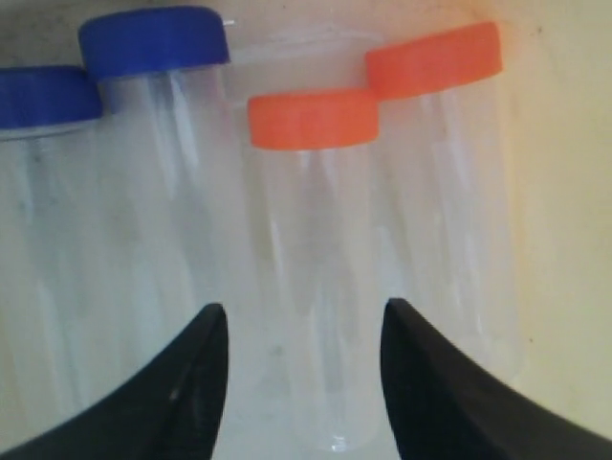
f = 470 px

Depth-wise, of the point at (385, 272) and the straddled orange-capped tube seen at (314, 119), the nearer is the straddled orange-capped tube seen at (314, 119).
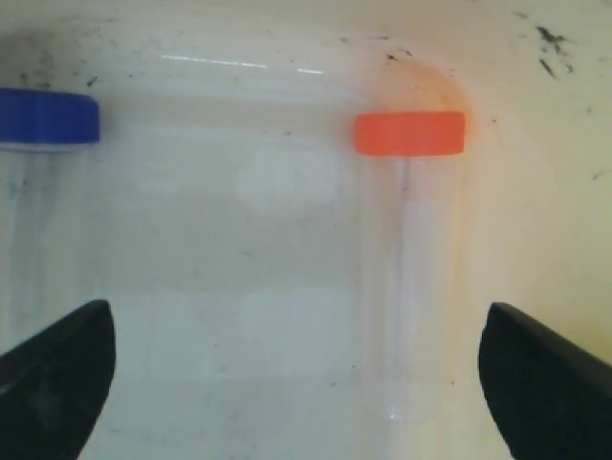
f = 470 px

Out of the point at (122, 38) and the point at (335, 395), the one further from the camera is the point at (335, 395).
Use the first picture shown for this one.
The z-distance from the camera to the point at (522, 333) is 6.7 inches.
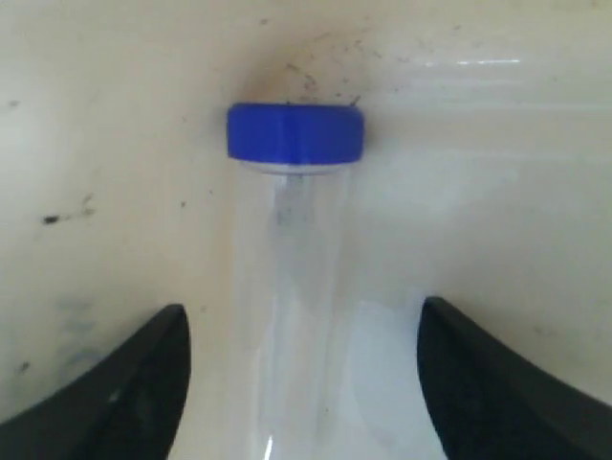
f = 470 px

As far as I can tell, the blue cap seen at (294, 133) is 3.8 inches from the camera.
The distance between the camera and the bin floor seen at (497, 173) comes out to 4.4 inches.
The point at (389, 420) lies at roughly 5.3 inches from the camera.
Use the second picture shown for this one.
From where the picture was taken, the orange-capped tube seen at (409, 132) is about 6.0 inches away.
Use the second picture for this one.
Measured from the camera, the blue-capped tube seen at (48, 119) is 5.2 inches away.
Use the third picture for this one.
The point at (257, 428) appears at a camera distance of 5.8 inches.
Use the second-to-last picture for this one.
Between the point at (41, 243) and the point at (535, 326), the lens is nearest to the point at (535, 326).
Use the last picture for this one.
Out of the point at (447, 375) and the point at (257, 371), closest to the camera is the point at (447, 375).
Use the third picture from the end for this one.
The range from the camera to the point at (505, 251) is 6.3 inches.
